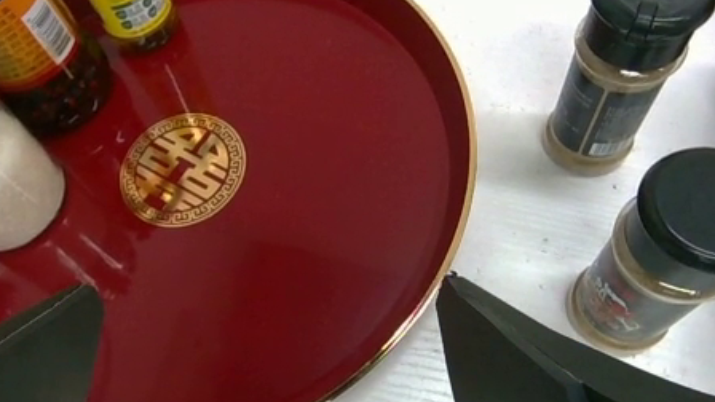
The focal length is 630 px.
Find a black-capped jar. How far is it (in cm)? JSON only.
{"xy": [709, 217], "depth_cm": 17.7}
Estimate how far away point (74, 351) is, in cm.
13.0
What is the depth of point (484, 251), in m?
0.29
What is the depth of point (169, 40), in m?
0.38
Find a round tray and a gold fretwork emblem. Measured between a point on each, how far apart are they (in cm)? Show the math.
Round tray: at (259, 271), depth ≈ 30.2 cm
Gold fretwork emblem: at (184, 168), depth ≈ 33.6 cm
Gap in the image plane ≈ 6.7 cm
Depth gap = 33.6 - 30.2 = 3.4 cm
Distance = √(gap in the image plane² + depth gap²) = √(6.7² + 3.4²) = 7.5 cm
